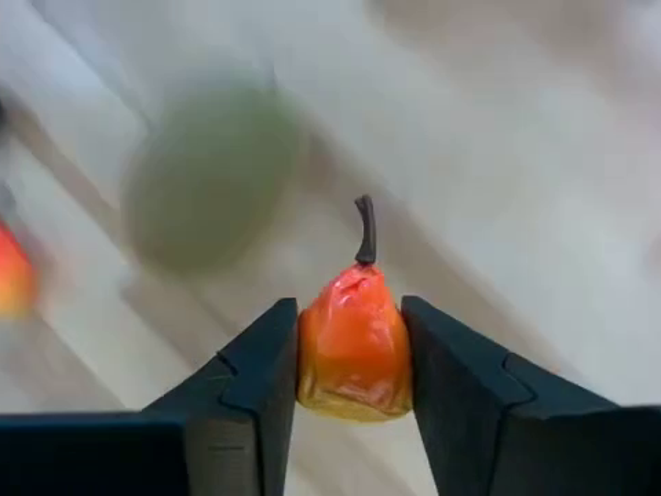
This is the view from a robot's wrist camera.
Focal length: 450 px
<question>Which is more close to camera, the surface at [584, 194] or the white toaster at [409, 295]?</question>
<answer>I don't see any white toaster in this image.</answer>
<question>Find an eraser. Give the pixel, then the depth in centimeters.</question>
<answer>No eraser in view, so I can't say.</answer>
<question>what is distance of the surface at [561, 267] to the camera</question>
<answer>16.3 cm</answer>
<question>Tell me how far into the scene the small orange pear at [355, 346] sits, measured from the camera.</question>
<answer>9.1 cm</answer>
<question>Let me know the depth of the surface at [584, 113].</question>
<answer>16.2 cm</answer>
